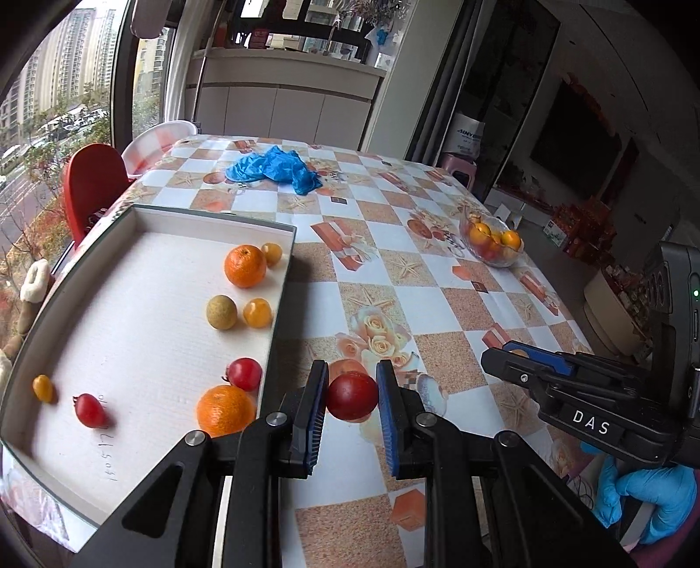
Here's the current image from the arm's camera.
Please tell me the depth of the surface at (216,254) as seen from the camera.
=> 0.252 meters
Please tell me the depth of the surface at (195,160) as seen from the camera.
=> 0.404 meters
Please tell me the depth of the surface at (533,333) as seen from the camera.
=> 0.311 meters
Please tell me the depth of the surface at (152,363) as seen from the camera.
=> 0.156 meters
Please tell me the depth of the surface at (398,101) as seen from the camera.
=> 1.246 meters
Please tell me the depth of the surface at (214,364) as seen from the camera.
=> 0.175 meters
